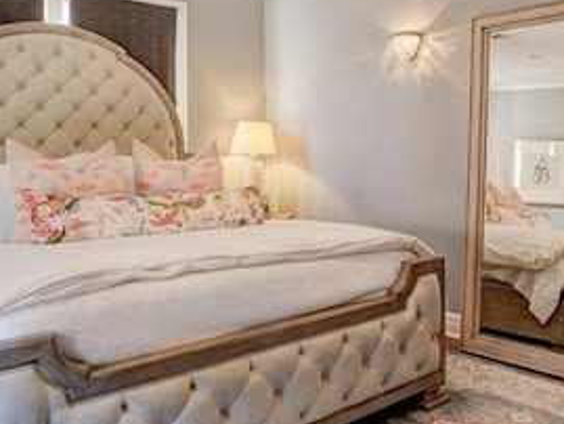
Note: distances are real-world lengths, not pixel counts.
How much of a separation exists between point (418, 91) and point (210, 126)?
1648 millimetres

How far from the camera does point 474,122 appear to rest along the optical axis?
3.57m

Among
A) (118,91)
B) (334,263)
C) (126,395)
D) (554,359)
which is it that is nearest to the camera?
(126,395)

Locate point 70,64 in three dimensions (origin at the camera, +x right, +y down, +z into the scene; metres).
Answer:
(-1.35, -0.95, 3.82)

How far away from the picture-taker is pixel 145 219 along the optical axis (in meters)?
2.75

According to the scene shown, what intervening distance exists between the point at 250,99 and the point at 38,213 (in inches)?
105

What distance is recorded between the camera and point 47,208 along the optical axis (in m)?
2.59

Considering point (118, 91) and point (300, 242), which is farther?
point (118, 91)

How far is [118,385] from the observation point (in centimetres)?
179

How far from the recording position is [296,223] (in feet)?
10.5

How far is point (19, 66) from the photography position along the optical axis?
11.8ft

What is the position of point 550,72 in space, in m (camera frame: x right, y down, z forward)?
(1.47, -0.77, 3.29)

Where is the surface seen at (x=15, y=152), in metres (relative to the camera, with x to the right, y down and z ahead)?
(-1.34, -0.31, 3.08)

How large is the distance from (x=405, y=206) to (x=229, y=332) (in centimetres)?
226

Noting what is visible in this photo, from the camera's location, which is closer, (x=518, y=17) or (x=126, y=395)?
(x=126, y=395)

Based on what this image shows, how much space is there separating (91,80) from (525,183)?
272 cm

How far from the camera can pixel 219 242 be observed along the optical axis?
245 cm

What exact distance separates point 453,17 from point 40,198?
260 cm

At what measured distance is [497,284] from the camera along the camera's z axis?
3.53 meters

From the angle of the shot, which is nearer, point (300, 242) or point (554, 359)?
point (300, 242)

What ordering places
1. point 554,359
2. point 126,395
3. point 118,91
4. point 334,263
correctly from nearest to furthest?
point 126,395
point 334,263
point 554,359
point 118,91

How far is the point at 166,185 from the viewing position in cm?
331

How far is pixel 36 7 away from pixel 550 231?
3.32 metres
